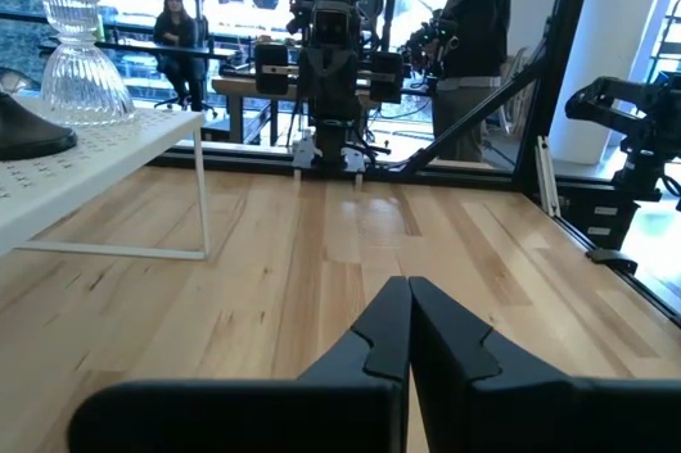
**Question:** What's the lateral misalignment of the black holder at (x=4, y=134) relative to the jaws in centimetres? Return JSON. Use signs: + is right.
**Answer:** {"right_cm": -21.8}

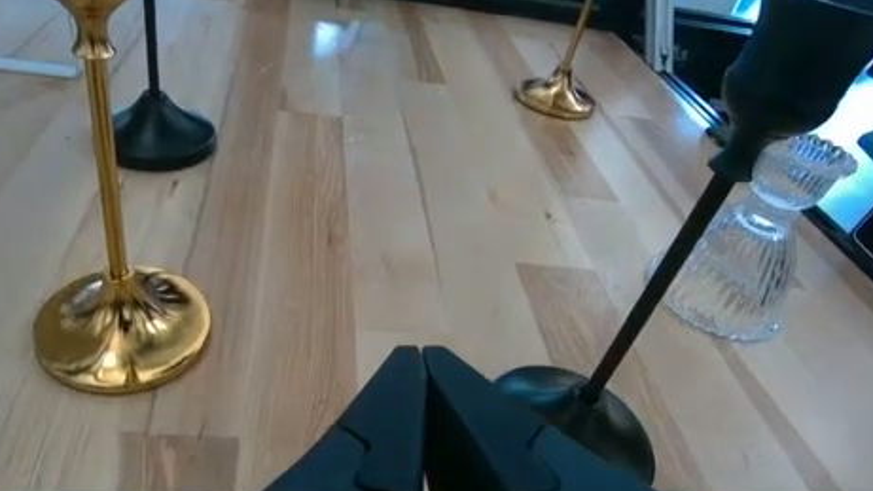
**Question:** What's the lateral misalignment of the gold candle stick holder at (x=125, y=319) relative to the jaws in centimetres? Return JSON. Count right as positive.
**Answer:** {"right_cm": -10.4}

